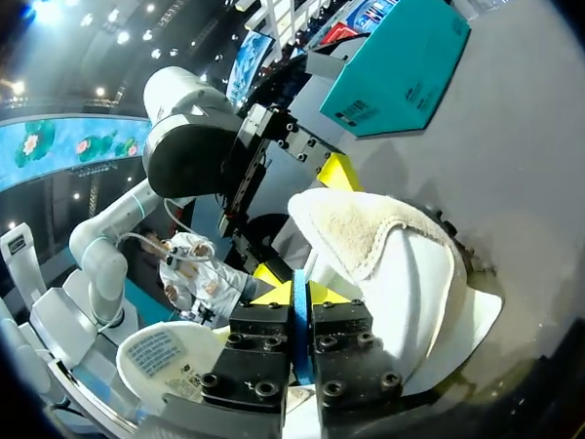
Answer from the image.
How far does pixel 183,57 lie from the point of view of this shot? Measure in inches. 148.4 inches.
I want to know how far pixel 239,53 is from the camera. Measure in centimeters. 480.2 centimeters.
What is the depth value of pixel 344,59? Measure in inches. 76.1 inches.
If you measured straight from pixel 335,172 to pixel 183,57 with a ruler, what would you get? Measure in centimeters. 647.2 centimeters.
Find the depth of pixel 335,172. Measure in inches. 4.7 inches.
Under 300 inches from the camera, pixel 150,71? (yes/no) Yes.
